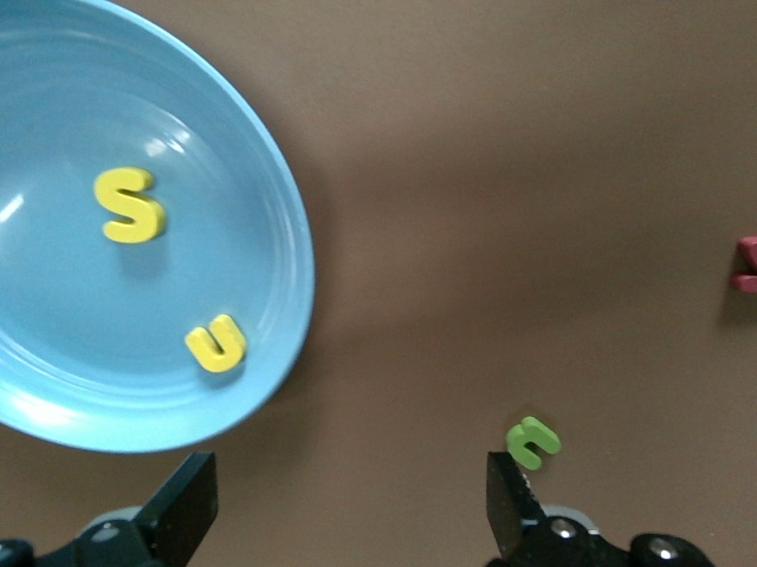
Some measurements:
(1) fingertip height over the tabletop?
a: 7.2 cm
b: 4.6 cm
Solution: a
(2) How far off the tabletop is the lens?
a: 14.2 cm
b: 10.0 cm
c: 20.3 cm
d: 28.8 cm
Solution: c
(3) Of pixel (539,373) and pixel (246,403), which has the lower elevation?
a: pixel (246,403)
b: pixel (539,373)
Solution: b
